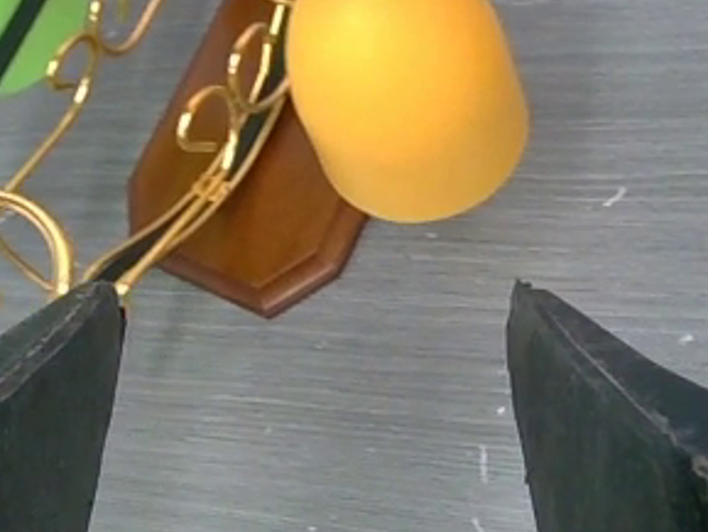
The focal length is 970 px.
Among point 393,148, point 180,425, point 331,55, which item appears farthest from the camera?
point 180,425

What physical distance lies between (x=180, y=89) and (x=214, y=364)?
158mm

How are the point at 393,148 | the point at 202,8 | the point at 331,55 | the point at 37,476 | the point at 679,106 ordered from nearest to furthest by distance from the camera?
1. the point at 37,476
2. the point at 331,55
3. the point at 393,148
4. the point at 679,106
5. the point at 202,8

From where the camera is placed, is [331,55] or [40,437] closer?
[40,437]

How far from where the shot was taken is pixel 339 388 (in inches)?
18.42

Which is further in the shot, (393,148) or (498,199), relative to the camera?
(498,199)

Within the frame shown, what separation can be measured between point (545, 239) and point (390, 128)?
0.165 meters

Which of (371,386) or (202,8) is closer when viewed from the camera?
(371,386)

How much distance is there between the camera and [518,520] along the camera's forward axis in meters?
0.426

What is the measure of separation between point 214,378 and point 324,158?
180mm

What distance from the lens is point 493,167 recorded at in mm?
349

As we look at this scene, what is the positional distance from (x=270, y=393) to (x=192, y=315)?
63 millimetres

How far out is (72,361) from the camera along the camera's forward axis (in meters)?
0.122

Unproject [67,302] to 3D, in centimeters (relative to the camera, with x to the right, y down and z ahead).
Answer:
(-4.0, 0.5, 13.3)

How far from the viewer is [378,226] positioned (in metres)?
0.485

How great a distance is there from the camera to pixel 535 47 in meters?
0.485

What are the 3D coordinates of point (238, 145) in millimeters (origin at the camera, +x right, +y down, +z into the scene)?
(-59, -62, 487)

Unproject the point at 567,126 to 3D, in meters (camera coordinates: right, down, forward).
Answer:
(0.103, -0.068, 0.468)

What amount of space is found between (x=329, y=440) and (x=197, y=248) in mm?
119

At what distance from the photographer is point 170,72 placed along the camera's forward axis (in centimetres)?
55.2

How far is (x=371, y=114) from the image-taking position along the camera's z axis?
0.310 metres

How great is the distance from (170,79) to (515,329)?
1.449ft

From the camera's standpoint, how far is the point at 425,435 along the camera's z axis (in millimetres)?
449
